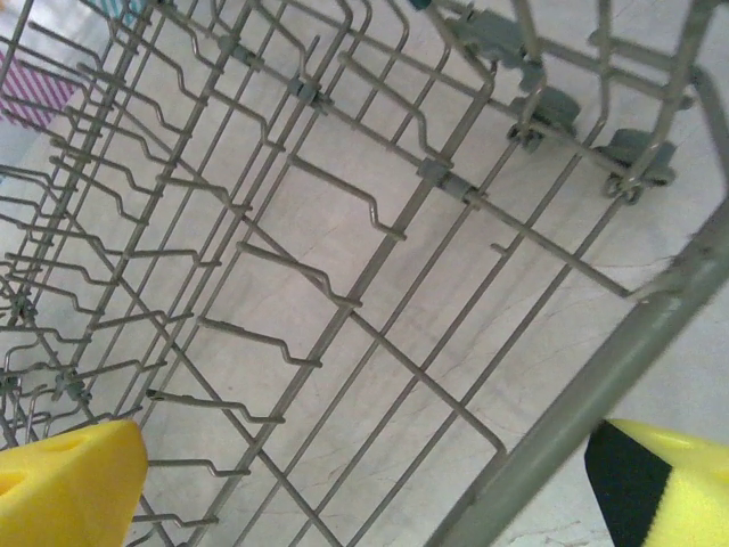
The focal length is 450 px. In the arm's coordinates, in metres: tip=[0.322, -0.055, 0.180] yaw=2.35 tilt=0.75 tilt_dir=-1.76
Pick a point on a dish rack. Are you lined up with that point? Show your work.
Dish rack: at (216, 264)
Spot straight below the gripper: (511, 376)
Gap right in the picture ≈ -0.220 m
Gap up in the picture ≈ 0.079 m
Picture right, in the arm's axes = (cos(yaw), sin(yaw)) = (cos(2.35), sin(2.35)) = (-0.703, 0.711)
Picture up, in the arm's axes = (-sin(yaw), cos(yaw)) = (-0.711, -0.703)
Move = gap right * picture right + gap up * picture up = -0.220 * (-0.703, 0.711) + 0.079 * (-0.711, -0.703) = (0.098, -0.212) m
New position = tip + move = (0.322, -0.055) + (0.098, -0.212) = (0.420, -0.267) m
Distance to move = sqrt(0.098^2 + (-0.212)^2) = 0.234 m
Lined up (within 0.02 m)? 0.234 >= 0.02, so no
